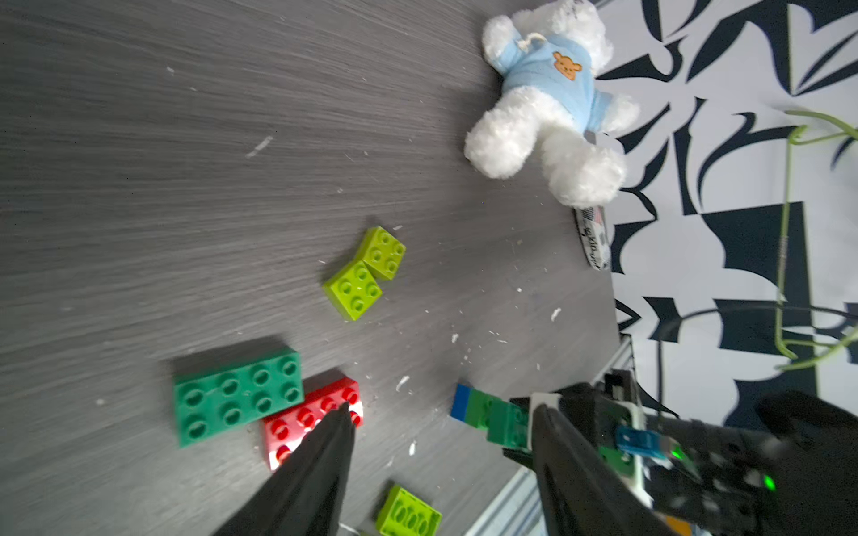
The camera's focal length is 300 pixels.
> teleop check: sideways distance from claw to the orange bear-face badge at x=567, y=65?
Right: 6.3 in.
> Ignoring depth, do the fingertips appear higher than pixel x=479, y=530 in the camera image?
Yes.
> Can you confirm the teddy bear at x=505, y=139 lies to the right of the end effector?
Yes.
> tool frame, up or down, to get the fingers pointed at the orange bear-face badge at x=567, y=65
Up.
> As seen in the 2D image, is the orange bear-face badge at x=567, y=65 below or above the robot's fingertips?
Above.
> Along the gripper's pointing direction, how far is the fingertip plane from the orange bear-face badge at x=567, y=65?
Around 14.3 in.
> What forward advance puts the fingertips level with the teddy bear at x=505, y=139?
Around 10.1 in.
